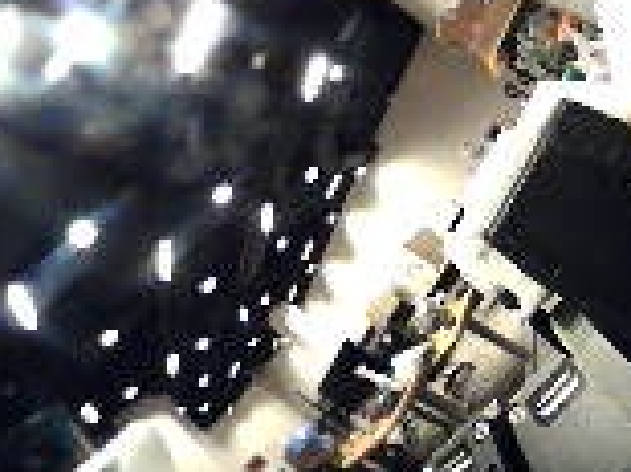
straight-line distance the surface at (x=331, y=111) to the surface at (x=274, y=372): 6.95 metres.
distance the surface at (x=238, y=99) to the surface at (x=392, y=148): 3.62 metres.
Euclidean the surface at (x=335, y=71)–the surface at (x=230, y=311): 4.82 metres.
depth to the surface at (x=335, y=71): 4.44 metres.
